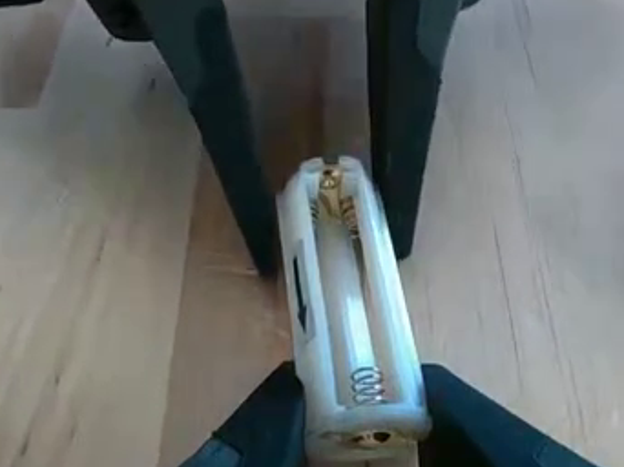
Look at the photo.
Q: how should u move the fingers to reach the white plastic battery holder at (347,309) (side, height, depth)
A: left: 0.2 inches, up: 0.7 inches and back: 0.1 inches
